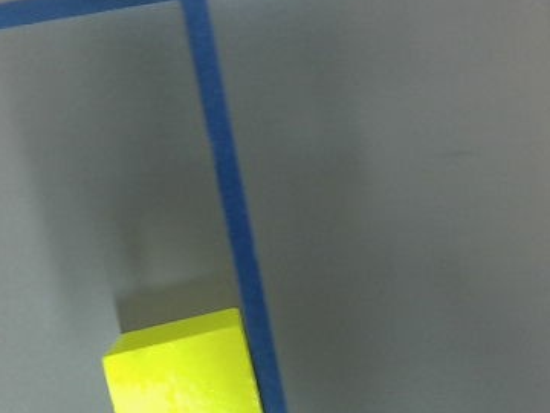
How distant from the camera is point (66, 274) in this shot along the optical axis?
28.6 cm

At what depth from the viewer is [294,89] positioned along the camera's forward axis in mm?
295

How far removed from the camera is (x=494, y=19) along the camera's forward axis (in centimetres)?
30.3

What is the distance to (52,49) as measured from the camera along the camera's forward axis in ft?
0.945

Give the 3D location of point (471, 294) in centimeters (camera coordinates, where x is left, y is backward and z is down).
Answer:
(-8.3, -29.9, 3.7)

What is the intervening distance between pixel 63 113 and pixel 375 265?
0.463 feet

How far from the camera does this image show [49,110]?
28.7 cm

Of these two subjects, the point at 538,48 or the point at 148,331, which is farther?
the point at 538,48

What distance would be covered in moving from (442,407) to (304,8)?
0.176 metres

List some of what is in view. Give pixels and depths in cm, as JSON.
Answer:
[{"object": "block", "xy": [185, 403], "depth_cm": 24.0}]

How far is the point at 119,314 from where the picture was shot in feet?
0.944

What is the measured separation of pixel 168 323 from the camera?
28.6 centimetres

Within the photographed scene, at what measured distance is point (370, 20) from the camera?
11.76 inches

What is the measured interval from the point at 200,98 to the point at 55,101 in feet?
0.190

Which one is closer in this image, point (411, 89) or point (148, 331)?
point (148, 331)

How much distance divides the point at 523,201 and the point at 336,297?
89 millimetres

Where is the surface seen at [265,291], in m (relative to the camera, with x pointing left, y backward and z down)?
(0.004, -0.292, 0.035)
